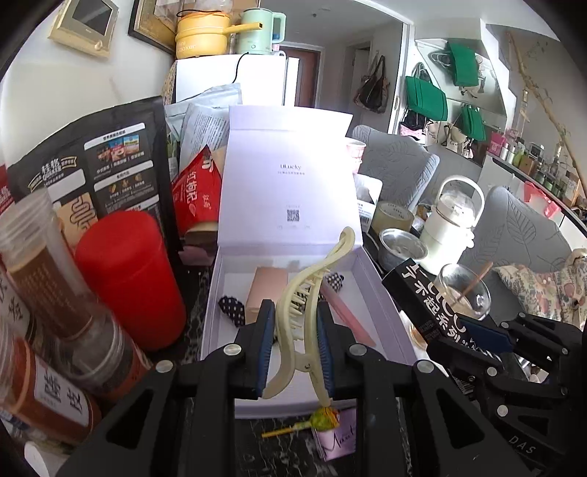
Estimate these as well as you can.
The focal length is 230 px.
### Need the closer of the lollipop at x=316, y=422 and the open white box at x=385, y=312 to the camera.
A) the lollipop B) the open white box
A)

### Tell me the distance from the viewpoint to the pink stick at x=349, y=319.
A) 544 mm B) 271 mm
B)

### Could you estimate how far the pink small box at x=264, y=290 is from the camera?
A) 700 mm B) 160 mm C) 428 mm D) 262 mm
D)

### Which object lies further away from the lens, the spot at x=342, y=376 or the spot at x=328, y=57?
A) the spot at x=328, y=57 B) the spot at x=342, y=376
A)

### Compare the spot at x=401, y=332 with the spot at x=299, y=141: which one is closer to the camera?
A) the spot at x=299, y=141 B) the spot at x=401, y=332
B)

